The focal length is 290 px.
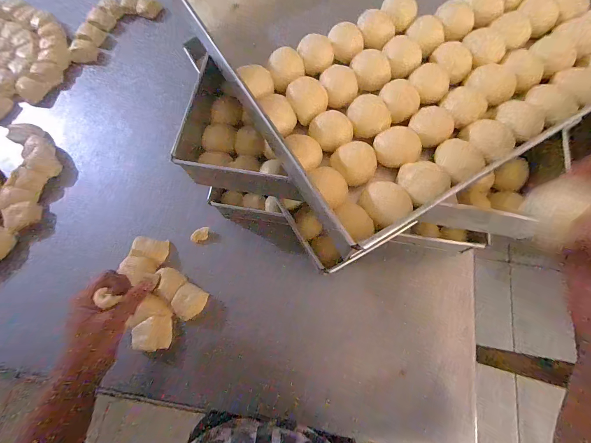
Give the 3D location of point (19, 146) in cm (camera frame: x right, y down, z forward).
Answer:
(-51.3, -13.9, 54.0)

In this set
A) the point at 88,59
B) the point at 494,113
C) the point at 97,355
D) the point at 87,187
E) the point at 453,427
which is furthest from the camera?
the point at 88,59

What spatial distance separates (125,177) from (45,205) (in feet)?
0.468

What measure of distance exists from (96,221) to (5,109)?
30.8 centimetres

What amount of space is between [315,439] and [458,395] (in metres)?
0.213

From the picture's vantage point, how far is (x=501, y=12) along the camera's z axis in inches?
13.37

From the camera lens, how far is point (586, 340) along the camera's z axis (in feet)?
0.873

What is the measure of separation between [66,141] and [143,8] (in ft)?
1.108

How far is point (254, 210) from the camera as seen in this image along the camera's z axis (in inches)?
18.76

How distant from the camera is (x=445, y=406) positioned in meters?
0.416

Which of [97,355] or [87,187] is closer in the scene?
[97,355]

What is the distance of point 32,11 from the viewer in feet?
2.072

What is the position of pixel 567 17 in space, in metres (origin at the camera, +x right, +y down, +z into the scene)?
(0.306, -0.229, 0.327)

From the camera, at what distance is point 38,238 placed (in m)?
0.506

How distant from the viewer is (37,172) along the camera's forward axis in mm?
519

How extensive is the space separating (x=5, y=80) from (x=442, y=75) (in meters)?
0.779

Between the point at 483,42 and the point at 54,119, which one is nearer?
the point at 483,42

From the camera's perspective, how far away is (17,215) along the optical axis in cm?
49.4

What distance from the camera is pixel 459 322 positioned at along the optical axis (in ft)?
1.443

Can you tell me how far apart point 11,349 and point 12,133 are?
383mm

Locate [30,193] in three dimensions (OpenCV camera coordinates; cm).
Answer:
(-46.7, -5.0, 51.3)

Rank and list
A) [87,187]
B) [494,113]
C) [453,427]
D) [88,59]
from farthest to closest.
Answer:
[88,59] → [87,187] → [453,427] → [494,113]

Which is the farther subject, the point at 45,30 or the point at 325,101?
the point at 45,30
